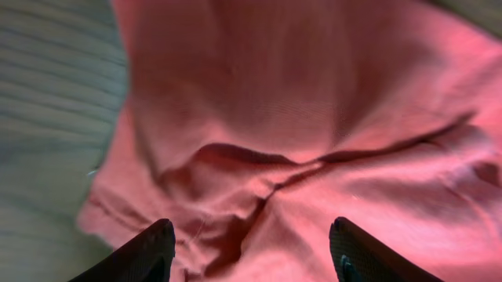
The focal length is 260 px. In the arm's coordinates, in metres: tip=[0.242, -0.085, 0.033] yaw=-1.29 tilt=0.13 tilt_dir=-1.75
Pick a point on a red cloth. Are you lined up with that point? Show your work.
Red cloth: pixel (311, 114)
Where the gripper would land: (243, 178)
Offset right in the image ≈ 0.031 m
Offset up in the image ≈ 0.031 m
Image right, in the arm's axes = (cos(yaw), sin(yaw)) = (cos(-1.29), sin(-1.29)) = (0.277, -0.961)
Image up, in the arm's axes = (-sin(yaw), cos(yaw)) = (0.961, 0.277)
Move = offset right · image right + offset up · image up = 0.031 · (0.277, -0.961) + 0.031 · (0.961, 0.277) = (0.038, -0.021) m
Goal = tip + move = (0.242, -0.085) + (0.038, -0.021) = (0.280, -0.106) m
Distance to move = √(0.038² + (-0.021)²) = 0.043 m
Lined up (within 0.02 m)? 0.043 ≥ 0.02, so no
